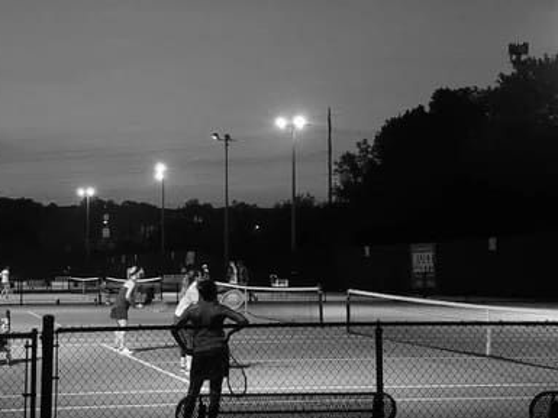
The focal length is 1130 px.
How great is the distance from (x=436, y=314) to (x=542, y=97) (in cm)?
3493

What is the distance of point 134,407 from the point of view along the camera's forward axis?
14879mm

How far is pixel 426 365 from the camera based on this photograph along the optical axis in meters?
21.4

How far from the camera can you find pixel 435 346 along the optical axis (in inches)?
1048

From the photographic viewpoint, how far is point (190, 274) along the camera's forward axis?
22688 millimetres

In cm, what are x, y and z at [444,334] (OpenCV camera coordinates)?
(429, 330, 3040)

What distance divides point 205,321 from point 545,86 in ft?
209

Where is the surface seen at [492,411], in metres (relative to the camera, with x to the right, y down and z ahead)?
(2.73, 2.62, 15.08)

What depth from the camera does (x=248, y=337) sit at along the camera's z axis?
97.2 feet

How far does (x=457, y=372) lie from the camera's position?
2016cm

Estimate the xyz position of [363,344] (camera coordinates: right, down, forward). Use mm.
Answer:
(1942, 3196, 27022)

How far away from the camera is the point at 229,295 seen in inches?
1200

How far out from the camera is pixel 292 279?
238ft

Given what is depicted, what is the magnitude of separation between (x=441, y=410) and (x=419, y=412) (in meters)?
0.45

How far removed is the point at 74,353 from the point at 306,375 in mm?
6478

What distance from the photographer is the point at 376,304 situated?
56646mm

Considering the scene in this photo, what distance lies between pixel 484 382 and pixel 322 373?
108 inches
